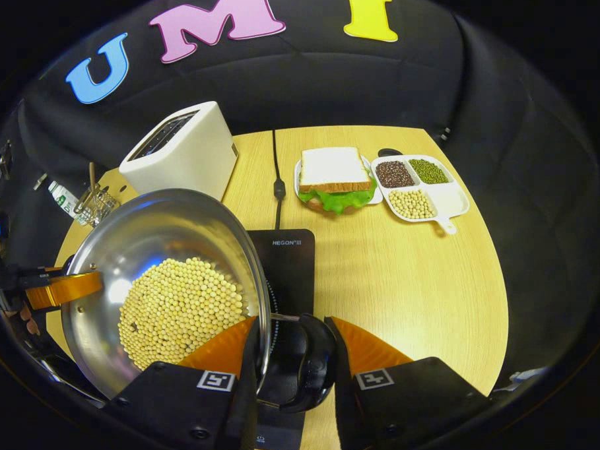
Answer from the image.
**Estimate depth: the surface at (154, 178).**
243 millimeters.

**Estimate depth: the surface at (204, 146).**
299 millimeters.

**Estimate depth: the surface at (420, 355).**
169 millimeters.

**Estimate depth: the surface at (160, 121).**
545 millimeters.

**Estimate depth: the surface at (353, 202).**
279 millimeters.

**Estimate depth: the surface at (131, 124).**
512 millimeters.

